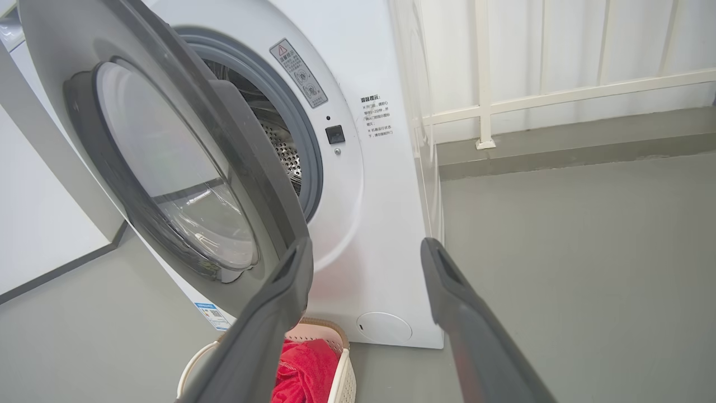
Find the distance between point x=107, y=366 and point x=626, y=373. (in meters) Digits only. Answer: 1.115
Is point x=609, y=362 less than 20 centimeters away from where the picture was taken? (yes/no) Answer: no
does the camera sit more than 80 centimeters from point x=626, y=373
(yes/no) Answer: no
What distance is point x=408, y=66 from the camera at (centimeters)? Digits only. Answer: 29.0
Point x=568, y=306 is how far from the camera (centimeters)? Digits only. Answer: 51.0
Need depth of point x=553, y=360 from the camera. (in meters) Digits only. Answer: 0.436
